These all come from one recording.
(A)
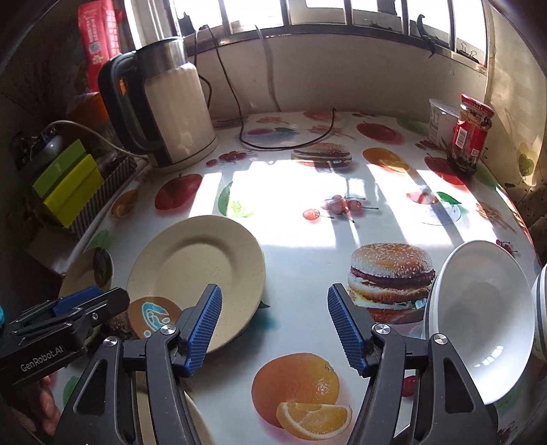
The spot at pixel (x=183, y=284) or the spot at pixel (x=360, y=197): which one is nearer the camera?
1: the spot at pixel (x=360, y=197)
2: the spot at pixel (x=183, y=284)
2
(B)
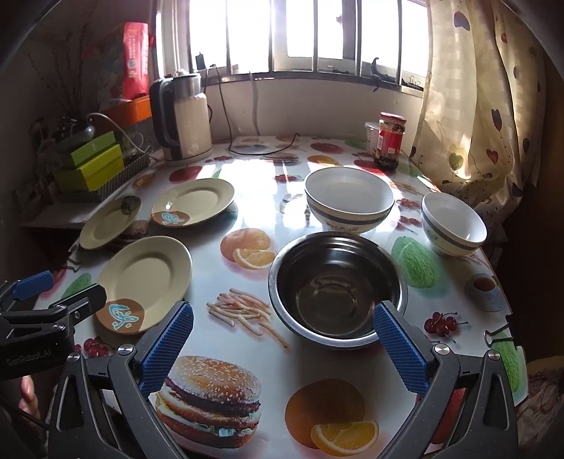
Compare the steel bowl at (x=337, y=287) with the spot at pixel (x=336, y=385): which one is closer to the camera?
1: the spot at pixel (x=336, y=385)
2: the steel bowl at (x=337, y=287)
1
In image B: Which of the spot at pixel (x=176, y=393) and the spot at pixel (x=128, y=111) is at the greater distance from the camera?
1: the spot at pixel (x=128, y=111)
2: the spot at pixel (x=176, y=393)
1
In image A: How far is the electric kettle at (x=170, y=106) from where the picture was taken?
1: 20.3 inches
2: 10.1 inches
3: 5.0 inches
2
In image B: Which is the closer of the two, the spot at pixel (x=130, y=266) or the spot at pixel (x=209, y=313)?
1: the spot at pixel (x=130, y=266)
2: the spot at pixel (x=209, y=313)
2
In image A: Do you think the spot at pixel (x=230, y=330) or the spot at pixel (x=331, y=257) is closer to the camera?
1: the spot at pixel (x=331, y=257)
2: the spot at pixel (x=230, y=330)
2
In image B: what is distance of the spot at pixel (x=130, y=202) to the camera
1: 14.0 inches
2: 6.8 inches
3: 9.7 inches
1
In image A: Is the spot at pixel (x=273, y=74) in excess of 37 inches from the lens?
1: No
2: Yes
1
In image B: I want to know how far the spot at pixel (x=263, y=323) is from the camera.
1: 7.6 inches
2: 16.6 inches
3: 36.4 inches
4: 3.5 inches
1
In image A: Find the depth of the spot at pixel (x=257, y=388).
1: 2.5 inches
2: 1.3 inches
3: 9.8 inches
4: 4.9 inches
4
